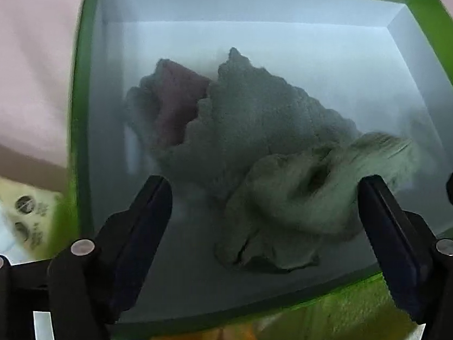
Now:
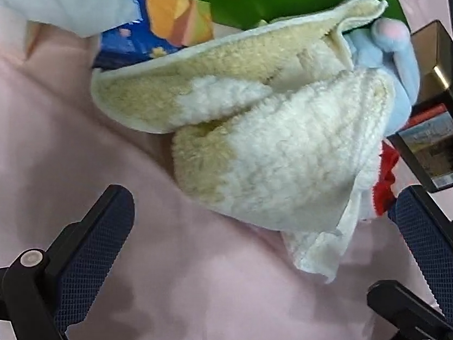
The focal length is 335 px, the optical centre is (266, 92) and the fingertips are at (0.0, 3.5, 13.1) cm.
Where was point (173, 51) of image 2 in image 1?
out of view
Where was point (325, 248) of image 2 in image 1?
out of view
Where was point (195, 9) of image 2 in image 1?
[228, 337]
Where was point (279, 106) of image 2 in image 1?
out of view
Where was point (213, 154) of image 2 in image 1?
out of view
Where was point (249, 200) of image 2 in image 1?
out of view
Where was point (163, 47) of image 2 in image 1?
out of view
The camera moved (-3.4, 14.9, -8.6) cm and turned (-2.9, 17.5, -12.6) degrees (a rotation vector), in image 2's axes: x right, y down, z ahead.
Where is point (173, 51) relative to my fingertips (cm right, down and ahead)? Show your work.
Same point in image 1: out of view, so can't triangulate
Depth by eye: about 18.1 cm
Right of the camera: about -5.2 cm
Down from the camera: about -2.3 cm
Offset = (right, down, depth) - fingertips = (-5.2, -2.3, 18.1) - (0.0, 3.5, 13.1) = (-5.2, -5.8, 5.0) cm
Between the fingers? no
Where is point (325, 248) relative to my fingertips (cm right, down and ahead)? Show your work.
Same point in image 1: out of view, so can't triangulate
Depth by eye: about 16.9 cm
Right of the camera: about 3.3 cm
Down from the camera: about 8.6 cm
Offset = (right, down, depth) - fingertips = (3.3, 8.6, 16.9) - (0.0, 3.5, 13.1) = (3.3, 5.1, 3.8) cm
Between the fingers? no
